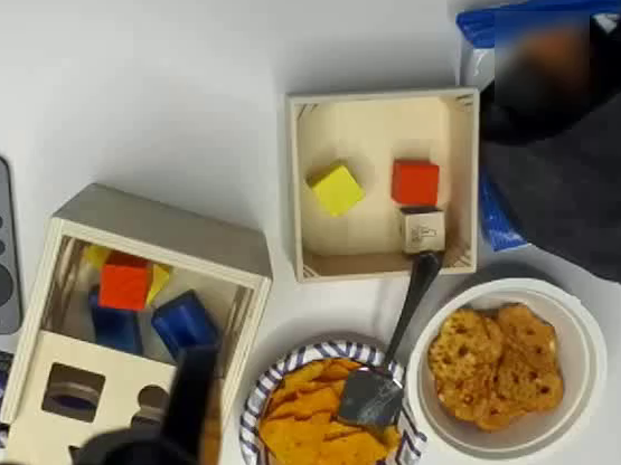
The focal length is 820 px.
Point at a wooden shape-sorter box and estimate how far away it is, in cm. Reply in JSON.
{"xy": [363, 132], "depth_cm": 62.3}
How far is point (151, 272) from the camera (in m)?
0.582
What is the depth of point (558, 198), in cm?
58.7
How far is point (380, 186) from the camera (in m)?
0.635
